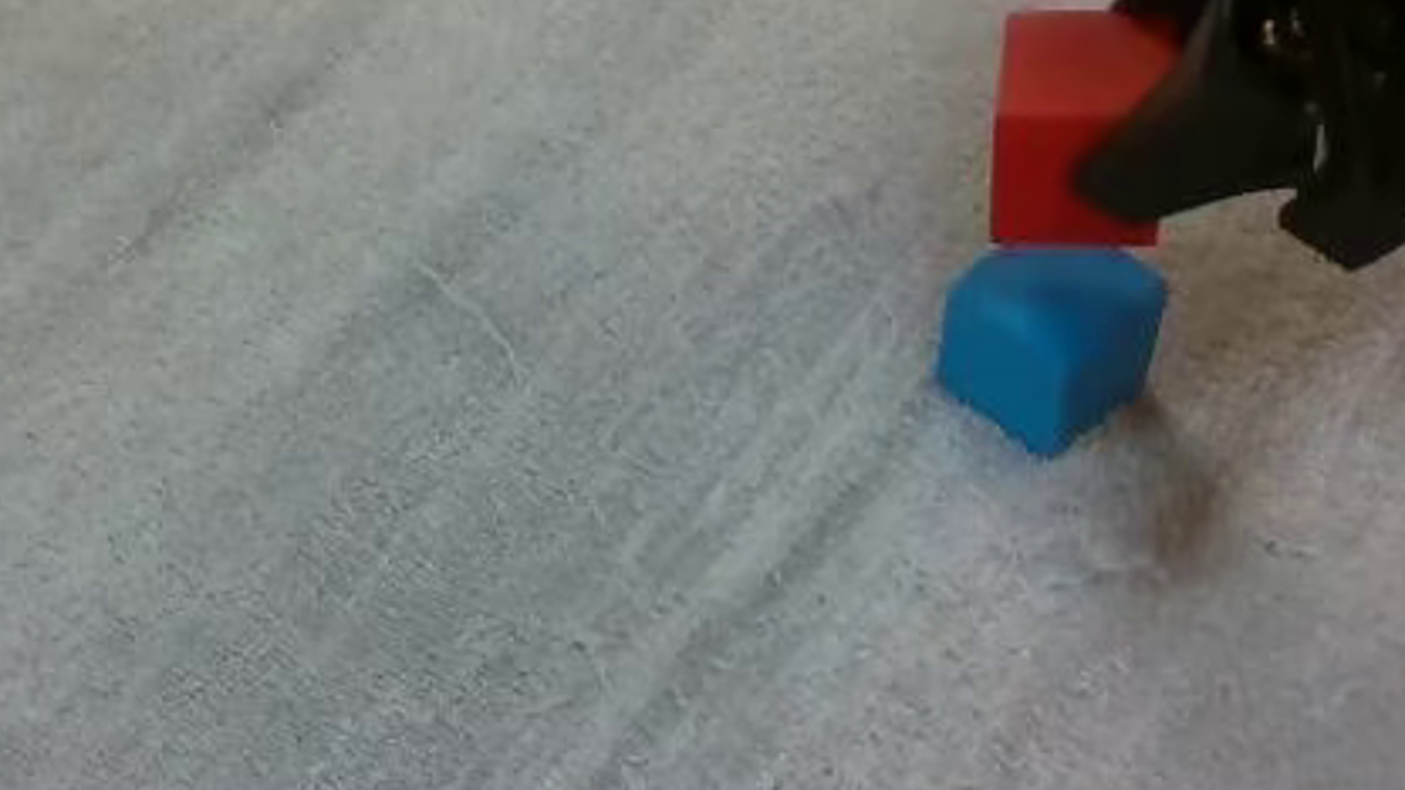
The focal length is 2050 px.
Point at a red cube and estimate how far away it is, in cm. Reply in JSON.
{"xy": [1079, 123], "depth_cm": 45.3}
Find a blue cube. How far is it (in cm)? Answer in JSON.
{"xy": [1052, 342], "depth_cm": 50.6}
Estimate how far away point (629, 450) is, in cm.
55.0
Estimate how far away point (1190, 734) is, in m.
0.486
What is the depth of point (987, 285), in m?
0.521
